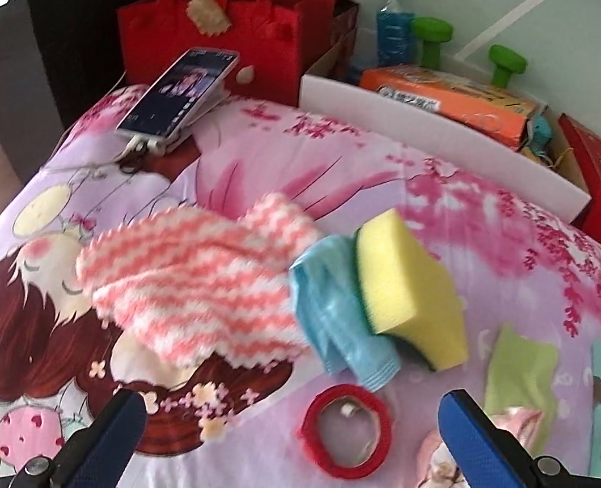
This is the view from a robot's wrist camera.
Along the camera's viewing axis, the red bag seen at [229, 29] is 401 millimeters out.
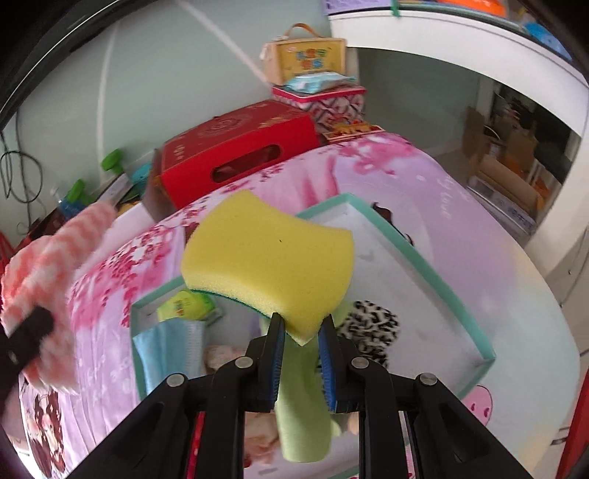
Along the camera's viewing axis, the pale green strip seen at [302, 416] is 108 millimeters out.
